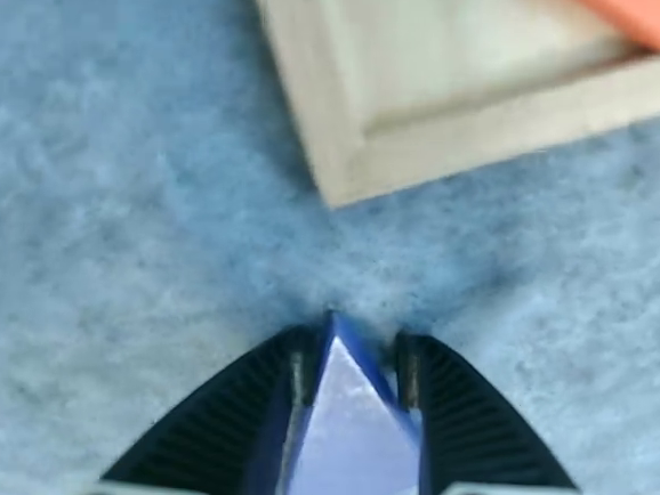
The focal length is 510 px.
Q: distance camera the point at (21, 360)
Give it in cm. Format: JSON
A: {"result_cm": 11.2}
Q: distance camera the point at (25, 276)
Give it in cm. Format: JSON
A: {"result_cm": 10.3}
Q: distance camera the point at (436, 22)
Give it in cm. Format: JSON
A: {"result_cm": 8.0}
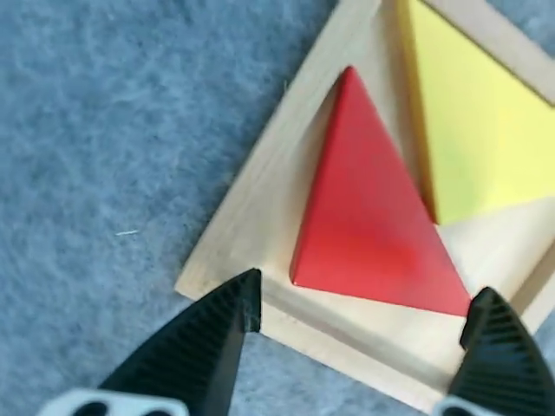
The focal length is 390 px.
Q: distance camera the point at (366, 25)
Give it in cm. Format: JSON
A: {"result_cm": 11.2}
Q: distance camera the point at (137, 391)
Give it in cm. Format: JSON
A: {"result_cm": 7.7}
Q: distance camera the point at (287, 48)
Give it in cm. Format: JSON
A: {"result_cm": 11.7}
